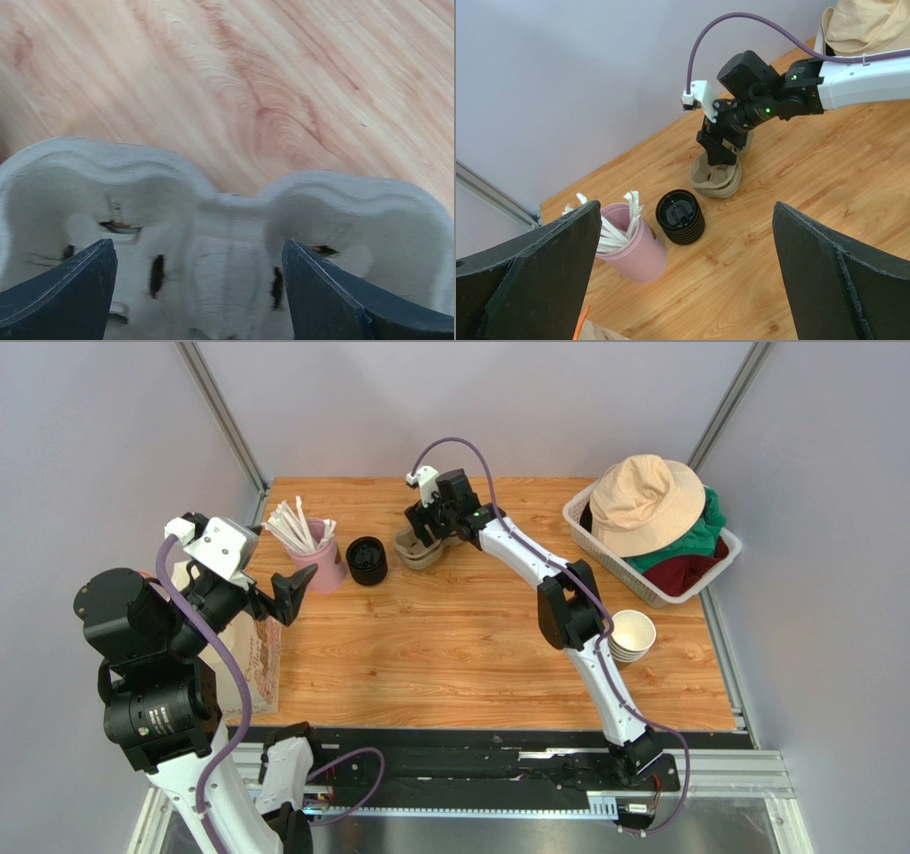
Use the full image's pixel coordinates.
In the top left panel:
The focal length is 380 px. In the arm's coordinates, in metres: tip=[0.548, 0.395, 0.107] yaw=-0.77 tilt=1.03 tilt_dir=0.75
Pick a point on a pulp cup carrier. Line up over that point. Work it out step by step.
Pulp cup carrier: pixel (364, 217)
Going straight down, the gripper lands at: (196, 250)
Error right in the image ≈ 0.080 m
Error up in the image ≈ 0.016 m
Image right, in the arm's axes = (cos(yaw), sin(yaw)) = (cos(-0.77), sin(-0.77)) = (0.718, -0.696)
Image up, in the arm's axes = (-sin(yaw), cos(yaw)) = (0.696, 0.718)
Move = error right × image right + error up × image up = 0.080 × (0.718, -0.696) + 0.016 × (0.696, 0.718) = (0.069, -0.044) m
New position = tip + move = (0.548, 0.395) + (0.069, -0.044) = (0.617, 0.351) m
Distance to move = √(0.069² + (-0.044)²) = 0.082 m
Lined up before moving (within 0.02 m)? 0.082 ≥ 0.02, so no
